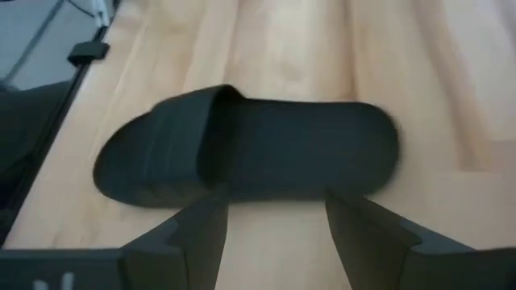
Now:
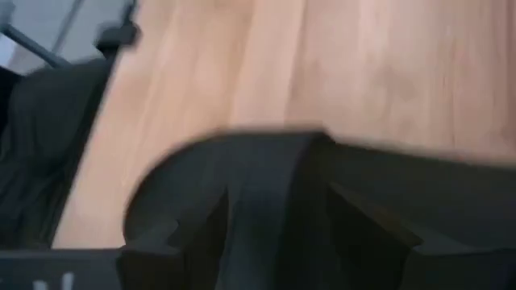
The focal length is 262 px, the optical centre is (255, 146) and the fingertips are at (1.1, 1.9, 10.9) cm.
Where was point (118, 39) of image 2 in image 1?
[91, 53]
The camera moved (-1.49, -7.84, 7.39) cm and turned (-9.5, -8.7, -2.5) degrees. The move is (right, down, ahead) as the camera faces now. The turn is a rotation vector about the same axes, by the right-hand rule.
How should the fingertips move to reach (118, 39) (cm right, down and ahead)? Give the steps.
Same point in image 1: (91, 53)
Lens distortion: small
Without the rotation = (91, 53) rotated by (9.5, 8.7, 2.5) degrees = (137, 4)
Parallax in y = 4 - 39 = -35 px
Pixels from centre = 4 - 146 = -142 px
Depth = (focal length × move down - pixels from centre × move ahead) / parallax = (262 × (-7.84) - (-142) × 7.39) / (-35) = (-2054.08 - (-1049.38)) / (-35) = -1004.7 / (-35) = 28.7 cm
Right of the camera ≈ -15.2 cm
Down from the camera ≈ -11.8 cm
Offset = (right, down, depth) - fingertips = (-15.2, -11.8, 28.7) - (1.1, 1.9, 10.9) = (-16.3, -13.7, 17.8) cm
If I closed now, would that point be between the fingertips? no
